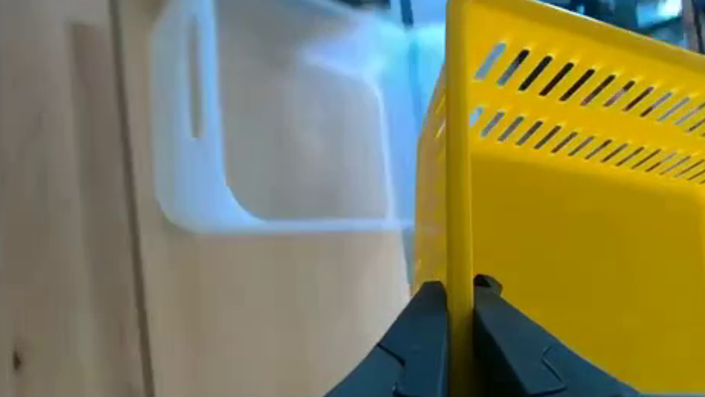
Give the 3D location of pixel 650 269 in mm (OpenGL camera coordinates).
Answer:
(118, -28, -183)

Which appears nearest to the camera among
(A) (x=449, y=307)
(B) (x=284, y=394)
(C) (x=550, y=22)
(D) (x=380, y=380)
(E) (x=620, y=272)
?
(D) (x=380, y=380)

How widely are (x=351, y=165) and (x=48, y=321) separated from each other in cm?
23.7

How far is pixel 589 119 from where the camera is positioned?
16.7 cm

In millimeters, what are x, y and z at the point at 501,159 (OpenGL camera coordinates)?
(56, 14, -180)

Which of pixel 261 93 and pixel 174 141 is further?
pixel 261 93

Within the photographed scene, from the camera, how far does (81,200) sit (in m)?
0.39

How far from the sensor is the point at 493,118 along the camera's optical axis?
0.567ft

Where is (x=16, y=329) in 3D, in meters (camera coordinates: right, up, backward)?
(-0.222, -0.087, -0.347)

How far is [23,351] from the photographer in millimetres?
348

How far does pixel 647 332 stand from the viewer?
17.4 cm

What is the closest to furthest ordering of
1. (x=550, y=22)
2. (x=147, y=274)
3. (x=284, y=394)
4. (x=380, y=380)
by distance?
(x=380, y=380) → (x=550, y=22) → (x=147, y=274) → (x=284, y=394)

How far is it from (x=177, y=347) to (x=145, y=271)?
7.05 inches

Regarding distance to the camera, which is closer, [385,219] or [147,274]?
[147,274]

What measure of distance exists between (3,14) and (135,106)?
18.3 cm

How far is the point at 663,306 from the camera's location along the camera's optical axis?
0.18 meters

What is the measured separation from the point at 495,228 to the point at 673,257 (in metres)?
0.08

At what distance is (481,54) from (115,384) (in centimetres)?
36.6

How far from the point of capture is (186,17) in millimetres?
261

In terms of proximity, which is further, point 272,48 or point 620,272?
point 272,48

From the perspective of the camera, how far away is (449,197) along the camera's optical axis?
0.10m

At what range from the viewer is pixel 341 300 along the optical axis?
1.532 ft

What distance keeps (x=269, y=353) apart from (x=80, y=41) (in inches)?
11.83
